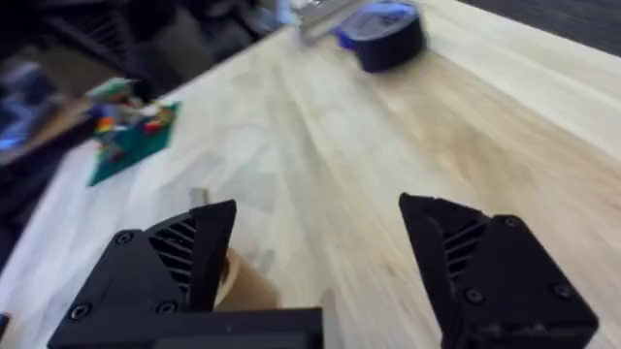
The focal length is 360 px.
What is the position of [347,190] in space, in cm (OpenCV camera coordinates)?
(3.2, 2.0, 33.8)

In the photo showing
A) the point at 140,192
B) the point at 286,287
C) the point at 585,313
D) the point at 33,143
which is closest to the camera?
the point at 585,313

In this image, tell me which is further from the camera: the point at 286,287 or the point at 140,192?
the point at 140,192

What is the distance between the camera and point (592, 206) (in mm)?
232

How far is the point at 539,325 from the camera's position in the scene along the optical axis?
0.098 m

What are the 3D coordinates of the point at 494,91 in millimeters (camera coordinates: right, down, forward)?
(175, -76, 345)

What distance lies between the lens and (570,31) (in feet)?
5.408

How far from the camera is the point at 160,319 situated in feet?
0.338

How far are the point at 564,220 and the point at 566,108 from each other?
114mm

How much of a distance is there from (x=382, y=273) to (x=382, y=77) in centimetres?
27.3

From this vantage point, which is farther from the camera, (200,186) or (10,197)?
(10,197)

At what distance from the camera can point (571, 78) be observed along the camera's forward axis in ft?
1.034

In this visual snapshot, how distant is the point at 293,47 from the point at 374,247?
473 millimetres

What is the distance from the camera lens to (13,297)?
461 millimetres

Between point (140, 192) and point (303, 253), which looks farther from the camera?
point (140, 192)

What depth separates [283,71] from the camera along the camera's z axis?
1.954 ft

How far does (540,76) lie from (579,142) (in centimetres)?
9.5

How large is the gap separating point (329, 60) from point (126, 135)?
38.2 centimetres

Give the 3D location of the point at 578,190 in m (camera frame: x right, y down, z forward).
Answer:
(0.182, 0.015, 0.243)

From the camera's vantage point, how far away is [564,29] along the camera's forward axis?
5.504 feet

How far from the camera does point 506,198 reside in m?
0.262

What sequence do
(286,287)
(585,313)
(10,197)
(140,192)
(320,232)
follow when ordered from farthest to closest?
(10,197), (140,192), (320,232), (286,287), (585,313)

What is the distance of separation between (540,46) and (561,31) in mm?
1694
